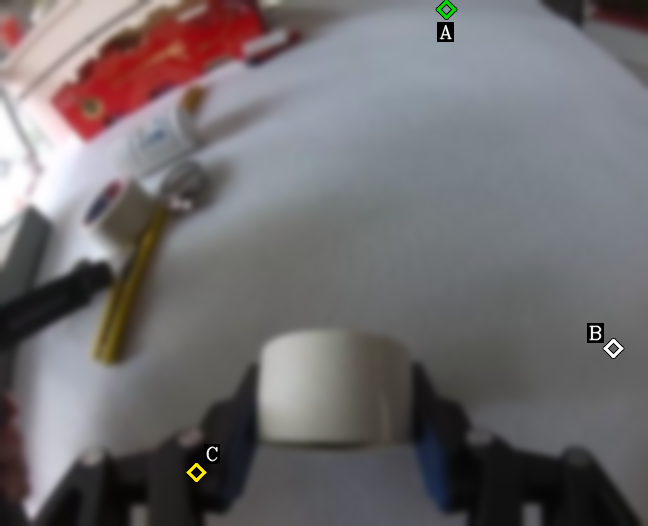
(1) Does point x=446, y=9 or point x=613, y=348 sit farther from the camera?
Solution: point x=446, y=9
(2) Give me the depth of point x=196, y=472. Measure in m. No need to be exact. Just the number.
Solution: 0.06
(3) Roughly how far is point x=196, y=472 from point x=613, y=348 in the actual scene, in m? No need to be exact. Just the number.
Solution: 0.16
